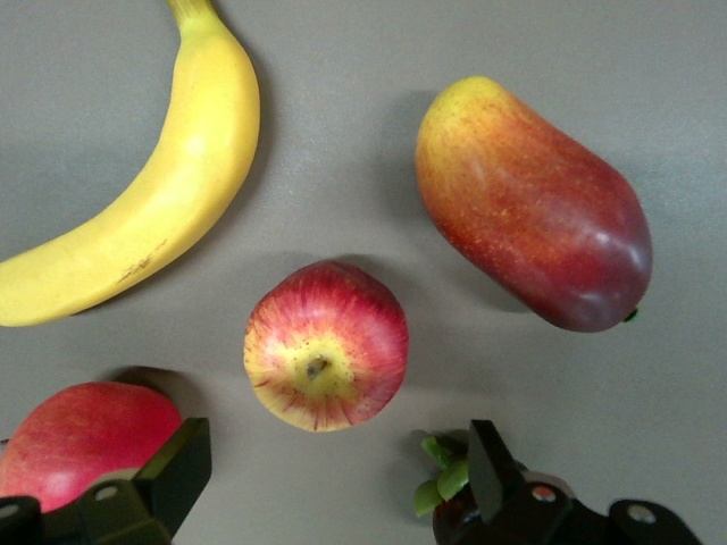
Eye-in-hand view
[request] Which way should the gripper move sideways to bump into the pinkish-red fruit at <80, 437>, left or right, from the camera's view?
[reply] Left
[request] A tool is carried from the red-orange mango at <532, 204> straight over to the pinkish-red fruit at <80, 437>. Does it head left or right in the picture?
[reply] Left
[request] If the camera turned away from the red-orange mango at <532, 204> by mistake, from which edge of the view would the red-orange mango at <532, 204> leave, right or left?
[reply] Right
